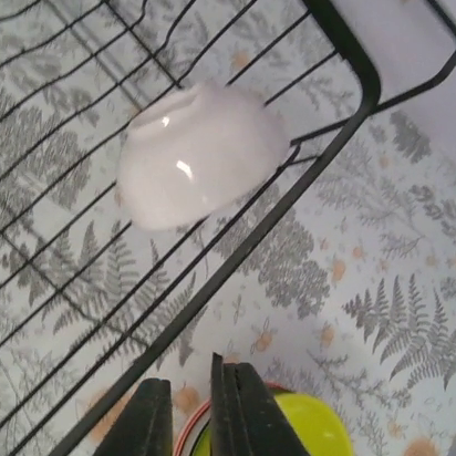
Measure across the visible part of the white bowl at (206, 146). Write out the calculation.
Physical size: about 7.1 cm
Opposite edges: (165, 96), (224, 205)
Size in pixels = sqrt((224 - 165)^2 + (205 - 96)^2) = 124 px
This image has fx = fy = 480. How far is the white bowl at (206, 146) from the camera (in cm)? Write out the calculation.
Depth = focal length * physical size / size in pixels = 480 * 7.1 / 124 = 27.5 cm
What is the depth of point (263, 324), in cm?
38.8
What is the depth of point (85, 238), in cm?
34.6
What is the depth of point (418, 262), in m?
0.45
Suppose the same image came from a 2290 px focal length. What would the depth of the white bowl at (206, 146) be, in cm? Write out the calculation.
Depth = focal length * physical size / size in pixels = 2290 * 7.1 / 124 = 131.1 cm
